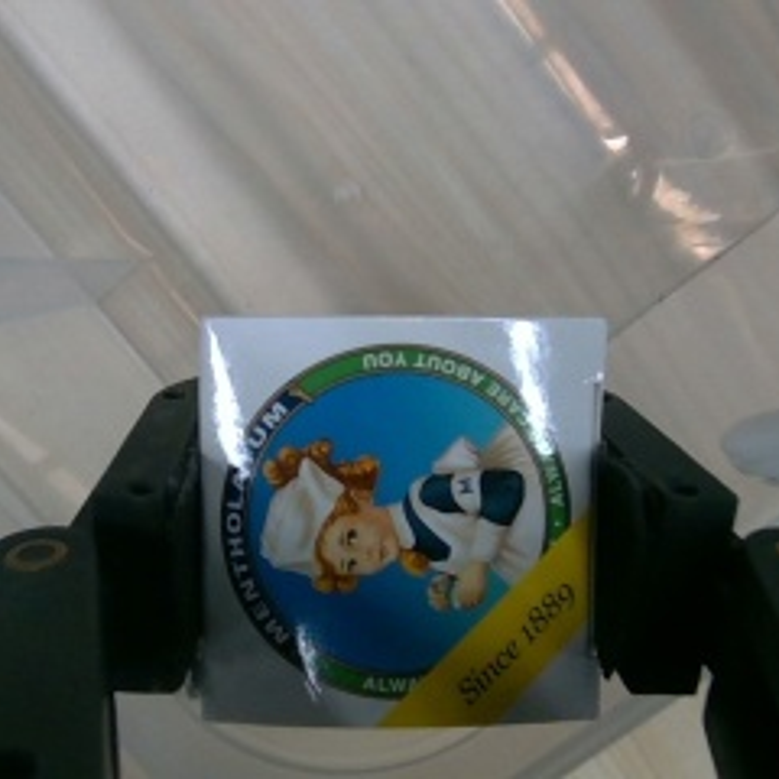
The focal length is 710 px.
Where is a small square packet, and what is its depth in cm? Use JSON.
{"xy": [400, 430], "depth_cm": 8.1}
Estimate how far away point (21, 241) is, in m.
0.177
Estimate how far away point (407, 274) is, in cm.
18.3
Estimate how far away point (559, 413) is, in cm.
8.2
